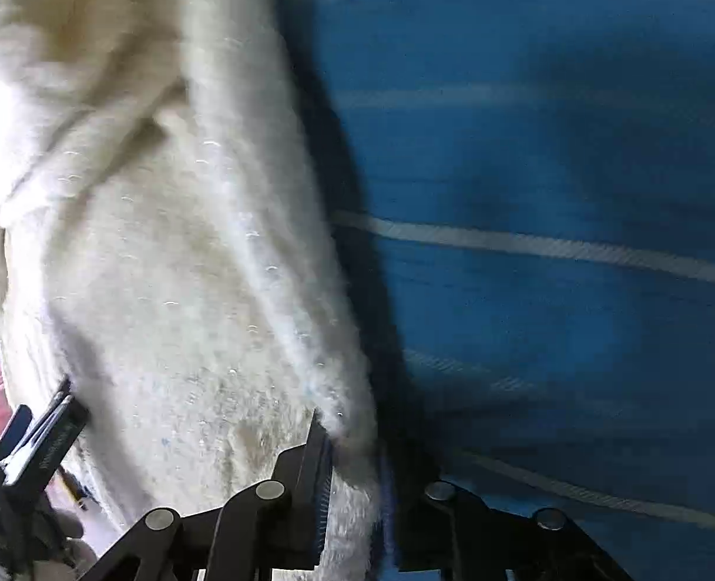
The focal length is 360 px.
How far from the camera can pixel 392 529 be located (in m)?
0.07

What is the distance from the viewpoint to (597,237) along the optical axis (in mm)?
64

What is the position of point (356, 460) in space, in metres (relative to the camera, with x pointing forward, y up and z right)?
(0.096, -0.048, 0.000)

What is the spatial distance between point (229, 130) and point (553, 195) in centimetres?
7.7

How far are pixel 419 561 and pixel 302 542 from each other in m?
0.03

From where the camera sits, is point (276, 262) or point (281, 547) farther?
point (276, 262)

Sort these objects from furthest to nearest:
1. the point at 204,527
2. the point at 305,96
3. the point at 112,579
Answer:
the point at 305,96
the point at 204,527
the point at 112,579

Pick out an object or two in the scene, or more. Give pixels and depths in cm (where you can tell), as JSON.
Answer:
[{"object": "garment", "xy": [171, 236]}, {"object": "bedspread", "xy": [594, 224], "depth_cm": 6.4}]

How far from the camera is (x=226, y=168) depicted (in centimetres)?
8.5

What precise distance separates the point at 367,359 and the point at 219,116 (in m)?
0.08

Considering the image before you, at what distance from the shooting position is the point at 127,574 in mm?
47

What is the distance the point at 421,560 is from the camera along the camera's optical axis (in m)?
0.06

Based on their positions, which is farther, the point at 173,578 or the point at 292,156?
the point at 292,156

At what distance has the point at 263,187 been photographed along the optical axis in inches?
3.36

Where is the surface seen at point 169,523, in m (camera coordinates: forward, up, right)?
(0.061, -0.051, -0.043)

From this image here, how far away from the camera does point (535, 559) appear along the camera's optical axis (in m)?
0.05

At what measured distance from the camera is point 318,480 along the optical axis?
0.08m

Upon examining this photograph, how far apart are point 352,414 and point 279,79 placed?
93 millimetres
